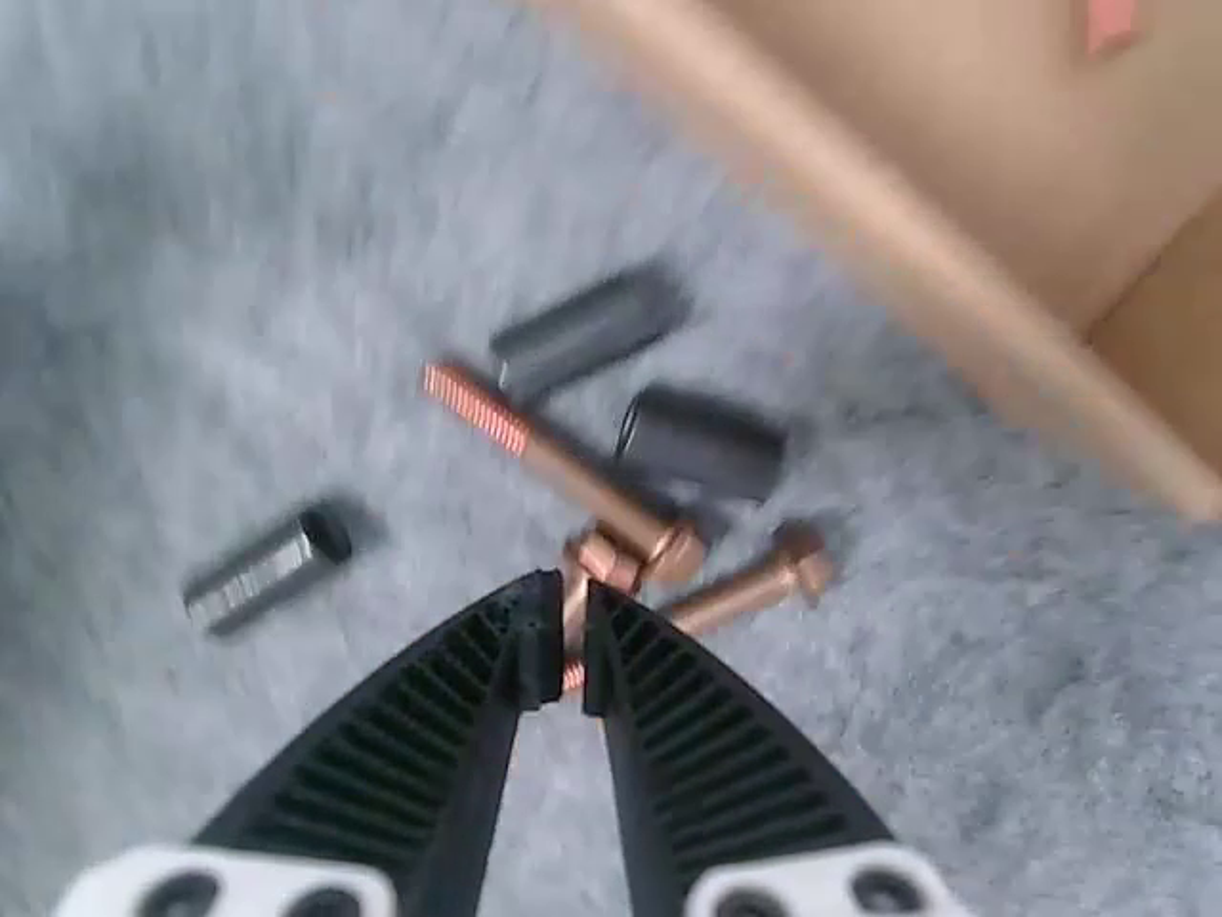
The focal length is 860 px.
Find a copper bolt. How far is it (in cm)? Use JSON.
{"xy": [673, 549], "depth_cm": 19.1}
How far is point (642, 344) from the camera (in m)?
0.180
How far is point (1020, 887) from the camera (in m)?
0.241
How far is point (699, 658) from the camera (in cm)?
11.3
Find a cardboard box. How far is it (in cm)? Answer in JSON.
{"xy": [1016, 186], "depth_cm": 18.6}
